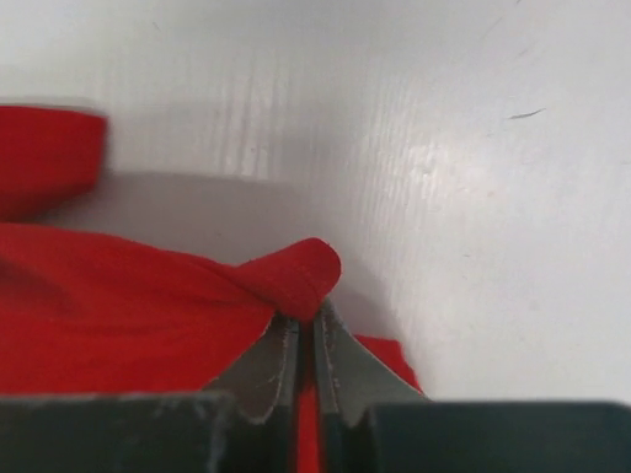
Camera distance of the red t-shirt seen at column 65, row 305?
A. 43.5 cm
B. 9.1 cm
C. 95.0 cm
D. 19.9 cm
D
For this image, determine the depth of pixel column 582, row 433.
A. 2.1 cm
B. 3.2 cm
B
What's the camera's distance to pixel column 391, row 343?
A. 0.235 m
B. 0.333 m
A
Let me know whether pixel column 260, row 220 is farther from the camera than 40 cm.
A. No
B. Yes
A
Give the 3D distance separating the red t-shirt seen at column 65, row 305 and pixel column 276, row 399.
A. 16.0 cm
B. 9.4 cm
A
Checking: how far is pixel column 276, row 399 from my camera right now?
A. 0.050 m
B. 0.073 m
B
